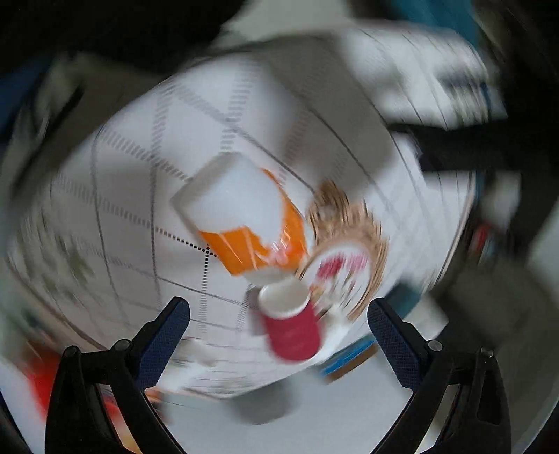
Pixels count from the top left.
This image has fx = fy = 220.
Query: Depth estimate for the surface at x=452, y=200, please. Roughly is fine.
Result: around 30 cm
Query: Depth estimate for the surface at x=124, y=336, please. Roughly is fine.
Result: around 23 cm
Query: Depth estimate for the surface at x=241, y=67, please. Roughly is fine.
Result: around 11 cm
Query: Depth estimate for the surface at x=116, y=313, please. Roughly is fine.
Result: around 20 cm
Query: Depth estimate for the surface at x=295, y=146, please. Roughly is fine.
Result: around 17 cm
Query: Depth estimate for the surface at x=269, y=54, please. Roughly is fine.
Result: around 12 cm
